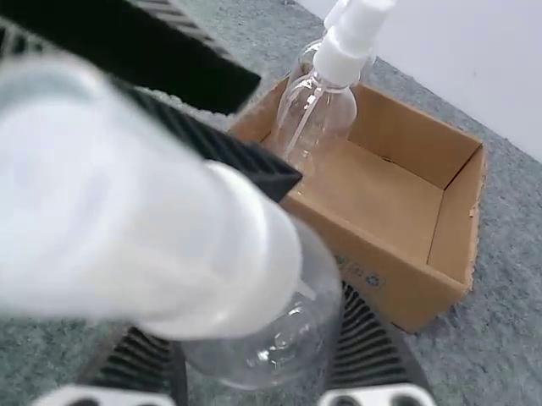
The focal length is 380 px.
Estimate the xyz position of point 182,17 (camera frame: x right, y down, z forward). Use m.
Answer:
(-0.023, -0.045, 0.093)

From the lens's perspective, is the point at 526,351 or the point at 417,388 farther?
the point at 526,351

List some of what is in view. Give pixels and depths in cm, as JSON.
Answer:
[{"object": "cardboard box", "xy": [383, 265], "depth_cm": 20.1}]

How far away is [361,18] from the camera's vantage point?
0.16 metres

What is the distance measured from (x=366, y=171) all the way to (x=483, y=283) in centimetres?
12.1

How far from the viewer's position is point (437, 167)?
0.32m

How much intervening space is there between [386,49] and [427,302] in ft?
1.23

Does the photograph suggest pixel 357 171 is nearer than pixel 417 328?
No

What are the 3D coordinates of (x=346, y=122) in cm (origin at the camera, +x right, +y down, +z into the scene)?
(3.6, -4.3, 20.3)

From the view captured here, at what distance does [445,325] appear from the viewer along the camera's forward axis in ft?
0.79

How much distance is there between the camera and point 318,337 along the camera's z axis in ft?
0.34

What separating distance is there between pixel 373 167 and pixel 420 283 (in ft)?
0.49

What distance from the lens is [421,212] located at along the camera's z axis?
0.995 ft

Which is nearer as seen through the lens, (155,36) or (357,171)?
(155,36)

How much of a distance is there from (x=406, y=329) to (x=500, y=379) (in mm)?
63

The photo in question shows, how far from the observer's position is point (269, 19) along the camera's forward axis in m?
0.48

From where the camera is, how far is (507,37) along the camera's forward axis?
389 mm

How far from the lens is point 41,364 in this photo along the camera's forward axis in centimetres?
16.9
